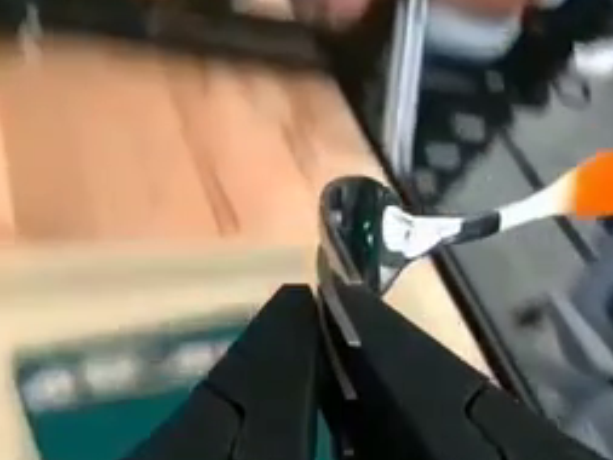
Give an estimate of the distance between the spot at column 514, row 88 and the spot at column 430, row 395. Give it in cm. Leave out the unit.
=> 85.5
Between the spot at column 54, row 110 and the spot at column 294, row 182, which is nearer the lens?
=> spot at column 54, row 110
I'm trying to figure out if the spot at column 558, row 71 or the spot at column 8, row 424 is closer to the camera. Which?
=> spot at column 8, row 424
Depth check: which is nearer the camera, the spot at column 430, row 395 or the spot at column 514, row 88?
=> spot at column 430, row 395
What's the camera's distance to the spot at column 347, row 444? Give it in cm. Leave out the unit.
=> 8.6
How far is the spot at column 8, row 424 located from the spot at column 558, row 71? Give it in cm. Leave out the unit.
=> 69.0
